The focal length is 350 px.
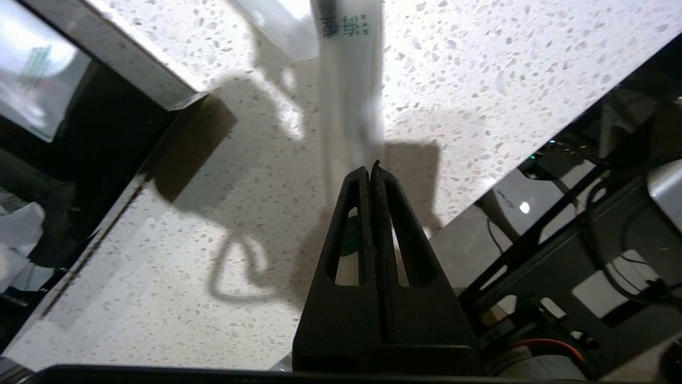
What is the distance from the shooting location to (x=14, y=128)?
0.19 meters

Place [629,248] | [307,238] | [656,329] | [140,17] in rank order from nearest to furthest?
1. [140,17]
2. [307,238]
3. [629,248]
4. [656,329]

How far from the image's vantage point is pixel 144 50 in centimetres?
18.1

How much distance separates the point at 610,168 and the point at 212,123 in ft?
0.93

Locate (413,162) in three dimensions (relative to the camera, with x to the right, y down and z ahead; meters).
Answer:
(0.042, -0.021, 0.207)

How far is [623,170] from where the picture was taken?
24.8cm

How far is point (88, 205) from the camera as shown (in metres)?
0.20

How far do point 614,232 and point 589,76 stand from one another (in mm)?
126

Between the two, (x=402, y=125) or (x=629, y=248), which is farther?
(x=629, y=248)

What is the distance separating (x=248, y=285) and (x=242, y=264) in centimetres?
1.7

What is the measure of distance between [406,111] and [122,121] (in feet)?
0.51

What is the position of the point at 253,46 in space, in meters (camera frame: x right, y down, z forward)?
(-0.047, -0.079, 0.181)

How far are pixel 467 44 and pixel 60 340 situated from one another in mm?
347

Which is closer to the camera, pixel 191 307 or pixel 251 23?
pixel 251 23

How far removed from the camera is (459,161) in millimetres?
207

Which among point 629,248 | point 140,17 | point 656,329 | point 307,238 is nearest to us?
point 140,17

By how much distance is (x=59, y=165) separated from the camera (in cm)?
19.6

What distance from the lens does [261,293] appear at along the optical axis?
0.24 metres

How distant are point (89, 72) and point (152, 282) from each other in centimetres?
14.1

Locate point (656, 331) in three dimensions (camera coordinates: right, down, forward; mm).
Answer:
(258, 111, 286)

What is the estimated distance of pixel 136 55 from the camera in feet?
0.56

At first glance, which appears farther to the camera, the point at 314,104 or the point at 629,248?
the point at 629,248

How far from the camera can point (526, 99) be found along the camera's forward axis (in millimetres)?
193
